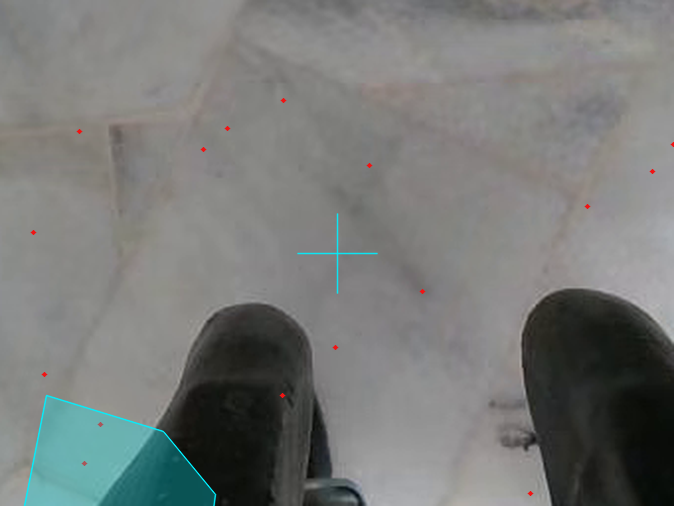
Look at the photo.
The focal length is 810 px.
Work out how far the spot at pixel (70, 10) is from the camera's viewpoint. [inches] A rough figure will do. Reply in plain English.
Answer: The z-distance from the camera to the spot at pixel (70, 10) is 26 inches.
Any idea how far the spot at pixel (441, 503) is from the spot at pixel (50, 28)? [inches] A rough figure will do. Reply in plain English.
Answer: Between the spot at pixel (441, 503) and the spot at pixel (50, 28), the distance is 19 inches.
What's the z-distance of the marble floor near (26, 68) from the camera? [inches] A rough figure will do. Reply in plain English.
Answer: The scene depth at the marble floor near (26, 68) is 26 inches.
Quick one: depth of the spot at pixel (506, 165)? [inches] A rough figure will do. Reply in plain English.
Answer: From the viewpoint of this photo, the spot at pixel (506, 165) is 26 inches away.
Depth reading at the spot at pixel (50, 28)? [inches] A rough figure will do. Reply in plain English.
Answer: In camera coordinates, the spot at pixel (50, 28) has a depth of 26 inches.
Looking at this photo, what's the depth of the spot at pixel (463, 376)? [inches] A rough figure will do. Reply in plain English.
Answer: The spot at pixel (463, 376) sits 26 inches from the camera.
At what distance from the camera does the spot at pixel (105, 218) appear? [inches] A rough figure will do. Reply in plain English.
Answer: The scene depth at the spot at pixel (105, 218) is 25 inches.
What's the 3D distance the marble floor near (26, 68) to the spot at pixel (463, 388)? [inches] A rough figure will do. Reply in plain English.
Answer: The vector from the marble floor near (26, 68) to the spot at pixel (463, 388) has a length of 17 inches.
